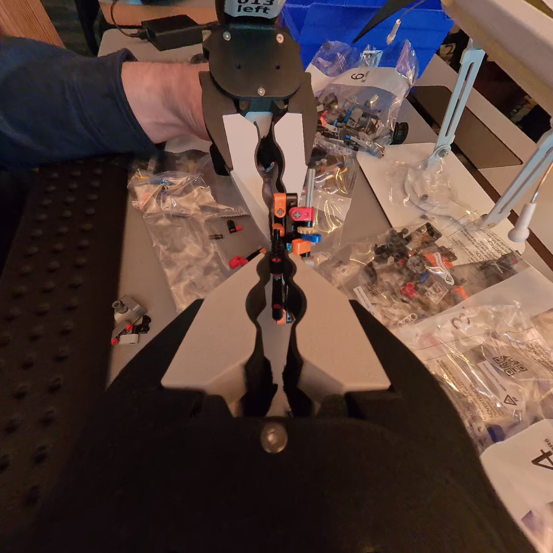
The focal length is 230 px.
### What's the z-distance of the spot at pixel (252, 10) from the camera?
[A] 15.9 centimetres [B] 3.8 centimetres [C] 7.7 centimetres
A

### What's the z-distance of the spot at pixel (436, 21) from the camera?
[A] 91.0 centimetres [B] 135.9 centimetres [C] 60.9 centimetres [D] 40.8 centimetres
D

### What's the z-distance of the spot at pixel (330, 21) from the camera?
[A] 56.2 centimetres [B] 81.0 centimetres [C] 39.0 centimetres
C

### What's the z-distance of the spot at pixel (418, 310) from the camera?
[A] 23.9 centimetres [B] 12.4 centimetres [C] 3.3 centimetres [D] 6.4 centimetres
A

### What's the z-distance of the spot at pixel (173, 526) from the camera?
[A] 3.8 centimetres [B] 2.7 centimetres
A

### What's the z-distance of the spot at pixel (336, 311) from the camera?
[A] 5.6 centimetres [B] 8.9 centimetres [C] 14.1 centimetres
B

